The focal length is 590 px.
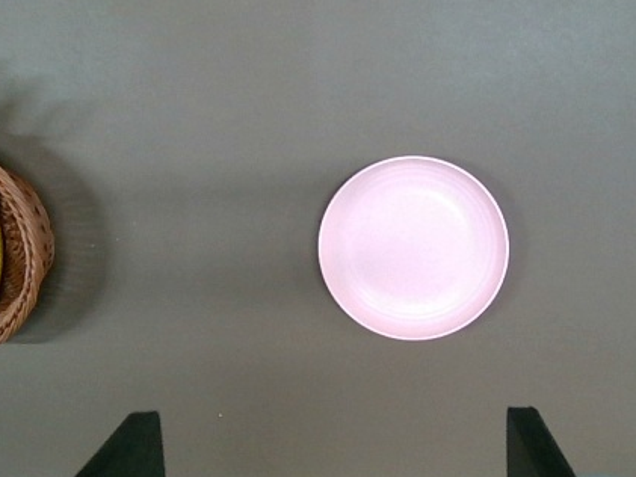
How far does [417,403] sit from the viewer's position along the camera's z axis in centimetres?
66.5

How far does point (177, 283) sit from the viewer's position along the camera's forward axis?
0.683m

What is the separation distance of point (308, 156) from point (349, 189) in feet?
0.194

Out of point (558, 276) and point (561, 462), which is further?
point (558, 276)

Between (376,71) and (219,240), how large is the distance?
252mm

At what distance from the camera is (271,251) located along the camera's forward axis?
0.653m

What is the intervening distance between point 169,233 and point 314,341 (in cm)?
20.3

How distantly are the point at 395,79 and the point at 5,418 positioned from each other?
63.0 centimetres

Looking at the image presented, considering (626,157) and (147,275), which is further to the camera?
(147,275)

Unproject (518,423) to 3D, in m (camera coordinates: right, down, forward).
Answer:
(0.049, 0.046, 0.142)

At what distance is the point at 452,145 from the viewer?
58.9cm

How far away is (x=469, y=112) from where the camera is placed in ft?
1.895

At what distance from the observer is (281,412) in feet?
2.293

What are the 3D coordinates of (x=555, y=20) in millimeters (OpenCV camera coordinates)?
(232, -214, 541)

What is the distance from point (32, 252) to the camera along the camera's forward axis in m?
0.625

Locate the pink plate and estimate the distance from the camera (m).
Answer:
(413, 246), 0.610 m

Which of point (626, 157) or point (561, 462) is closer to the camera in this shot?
point (561, 462)

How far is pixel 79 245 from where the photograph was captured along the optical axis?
0.694m
